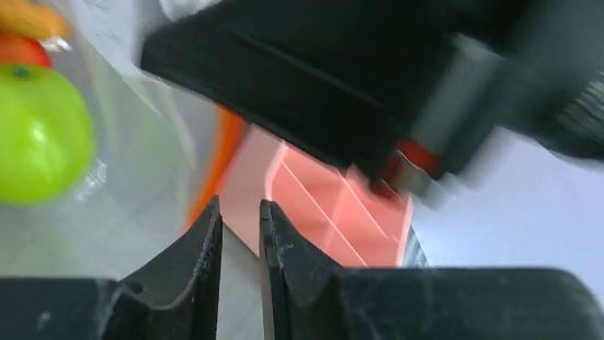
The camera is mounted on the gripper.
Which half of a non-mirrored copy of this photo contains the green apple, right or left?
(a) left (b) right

(a)

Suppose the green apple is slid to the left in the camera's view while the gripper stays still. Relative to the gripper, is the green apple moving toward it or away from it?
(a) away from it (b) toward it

(a)

